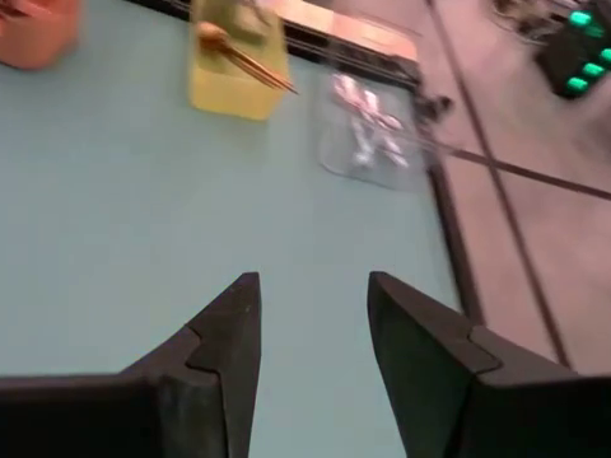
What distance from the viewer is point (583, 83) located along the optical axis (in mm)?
3051

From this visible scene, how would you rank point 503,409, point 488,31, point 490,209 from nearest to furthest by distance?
point 503,409
point 490,209
point 488,31

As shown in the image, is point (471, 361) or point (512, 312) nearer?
point (471, 361)

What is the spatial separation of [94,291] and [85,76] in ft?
0.972

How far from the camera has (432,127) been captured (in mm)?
705

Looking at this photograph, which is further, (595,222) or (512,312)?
(595,222)

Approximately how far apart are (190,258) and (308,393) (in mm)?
180

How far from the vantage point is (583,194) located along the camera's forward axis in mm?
2538

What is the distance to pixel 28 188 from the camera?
15.66 inches

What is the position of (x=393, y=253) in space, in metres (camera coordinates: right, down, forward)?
(0.112, 0.032, 0.543)

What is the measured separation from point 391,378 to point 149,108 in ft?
1.683

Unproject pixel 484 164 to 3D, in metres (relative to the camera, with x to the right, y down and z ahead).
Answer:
(0.962, -0.349, 2.322)

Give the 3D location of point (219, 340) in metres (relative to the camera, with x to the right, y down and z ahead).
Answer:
(-0.014, 0.019, 0.068)

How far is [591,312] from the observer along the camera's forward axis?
2.000 m

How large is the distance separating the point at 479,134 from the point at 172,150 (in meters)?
2.333

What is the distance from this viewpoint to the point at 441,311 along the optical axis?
84 mm

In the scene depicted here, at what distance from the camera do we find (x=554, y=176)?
8.263ft

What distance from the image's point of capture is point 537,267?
79.96 inches

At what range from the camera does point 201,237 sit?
0.448 meters

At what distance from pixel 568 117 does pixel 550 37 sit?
0.696 m

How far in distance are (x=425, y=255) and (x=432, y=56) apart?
258.1 centimetres

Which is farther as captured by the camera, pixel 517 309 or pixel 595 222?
pixel 595 222

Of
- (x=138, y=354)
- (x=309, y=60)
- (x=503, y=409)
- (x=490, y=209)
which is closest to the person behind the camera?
(x=503, y=409)
